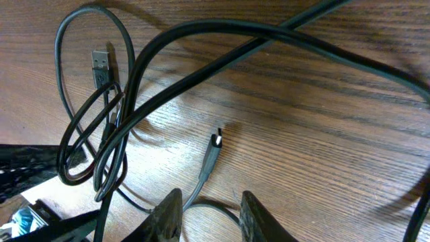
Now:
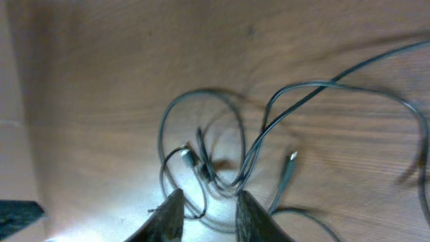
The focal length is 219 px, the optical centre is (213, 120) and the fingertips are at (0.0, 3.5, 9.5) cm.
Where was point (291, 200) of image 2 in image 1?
[216, 192]
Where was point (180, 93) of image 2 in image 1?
[76, 3]
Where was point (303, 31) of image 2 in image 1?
out of view
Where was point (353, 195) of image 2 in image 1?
[297, 206]
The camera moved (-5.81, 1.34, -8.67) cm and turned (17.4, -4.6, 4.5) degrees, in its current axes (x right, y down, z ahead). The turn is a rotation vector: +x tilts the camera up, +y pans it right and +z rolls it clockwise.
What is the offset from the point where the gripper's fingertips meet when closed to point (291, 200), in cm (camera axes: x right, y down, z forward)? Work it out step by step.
In image 1: (216, 192)
Lens distortion: small
Without the rotation = (216, 192) rotated by (-17.4, 4.6, -4.5) degrees = (245, 276)
Disparity in y = 276 - 200 = 76 px
Pixels from centre = 276 - 120 = 156 px
Depth = (focal length · move down - pixels from centre · move ahead) / disparity = (219 · 1.34 - 156 · (-8.67)) / 76 = (293.46 - (-1352.52)) / 76 = 1645.98 / 76 = 21.7 cm
Right of the camera ≈ 7.8 cm
Down from the camera ≈ 8.0 cm
Offset = (right, down, depth) - fingertips = (7.8, 8.0, 21.7) - (0.0, 3.5, 9.5) = (7.8, 4.5, 12.2) cm
Would the fingertips close on that exact spot? no
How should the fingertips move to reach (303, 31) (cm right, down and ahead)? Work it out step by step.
In image 1: out of view, so can't triangulate
Depth by eye ≈ 19.0 cm
Right of the camera = (x - centre x) · depth / focal length = (303 - 213) · 19.0 / 219 = 7.8 cm
Down from the camera = (y - centre y) · depth / focal length = (31 - 120) · 19.0 / 219 = -7.7 cm
Offset = (right, down, depth) - fingertips = (7.8, -7.7, 19.0) - (0.0, 3.5, 9.5) = (7.8, -11.2, 9.5) cm
Would the fingertips close on that exact spot? no
